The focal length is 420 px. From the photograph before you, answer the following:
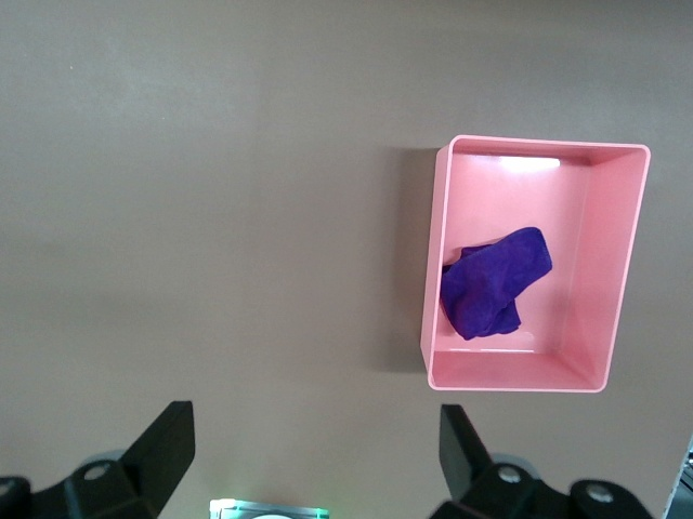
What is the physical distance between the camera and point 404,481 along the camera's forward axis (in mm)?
687

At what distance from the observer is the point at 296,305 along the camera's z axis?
615 mm

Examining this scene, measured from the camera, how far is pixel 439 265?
51.9cm

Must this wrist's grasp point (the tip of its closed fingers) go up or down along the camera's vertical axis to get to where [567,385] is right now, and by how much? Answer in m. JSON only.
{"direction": "down", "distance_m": 0.108}

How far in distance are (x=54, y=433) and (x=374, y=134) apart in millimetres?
666

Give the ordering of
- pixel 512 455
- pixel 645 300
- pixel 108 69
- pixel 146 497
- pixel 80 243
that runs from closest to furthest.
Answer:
pixel 146 497 → pixel 108 69 → pixel 80 243 → pixel 645 300 → pixel 512 455

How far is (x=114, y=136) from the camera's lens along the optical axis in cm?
55.6

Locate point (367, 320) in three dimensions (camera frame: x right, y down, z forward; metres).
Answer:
(0.027, 0.088, 0.624)

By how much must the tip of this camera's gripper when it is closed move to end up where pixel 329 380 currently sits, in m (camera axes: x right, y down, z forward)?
(-0.019, 0.123, 0.479)

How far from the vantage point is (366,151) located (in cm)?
57.0

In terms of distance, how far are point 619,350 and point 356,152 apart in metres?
0.508

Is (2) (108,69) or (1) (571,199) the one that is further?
(1) (571,199)

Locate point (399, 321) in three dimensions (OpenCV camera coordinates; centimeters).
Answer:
(7.4, 9.0, 62.7)

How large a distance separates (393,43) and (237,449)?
64.1cm

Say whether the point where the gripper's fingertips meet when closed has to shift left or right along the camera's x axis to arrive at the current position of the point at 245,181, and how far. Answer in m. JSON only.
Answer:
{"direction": "left", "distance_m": 0.131}

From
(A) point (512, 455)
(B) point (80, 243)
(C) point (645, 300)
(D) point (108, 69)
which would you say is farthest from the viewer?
(A) point (512, 455)

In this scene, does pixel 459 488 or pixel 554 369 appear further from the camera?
pixel 554 369

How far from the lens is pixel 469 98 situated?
0.560 meters

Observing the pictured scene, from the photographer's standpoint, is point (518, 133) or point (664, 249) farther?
point (664, 249)

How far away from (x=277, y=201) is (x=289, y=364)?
9.70 inches

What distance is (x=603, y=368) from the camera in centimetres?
54.9

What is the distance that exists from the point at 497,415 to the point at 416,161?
420 mm

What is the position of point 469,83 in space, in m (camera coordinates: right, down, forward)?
(0.160, -0.237, 0.556)

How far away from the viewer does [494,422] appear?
2.192 ft

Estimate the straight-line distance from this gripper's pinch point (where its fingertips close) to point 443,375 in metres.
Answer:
0.440

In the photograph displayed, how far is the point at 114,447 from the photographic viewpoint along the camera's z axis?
0.657m

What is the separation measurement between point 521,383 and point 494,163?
0.991ft
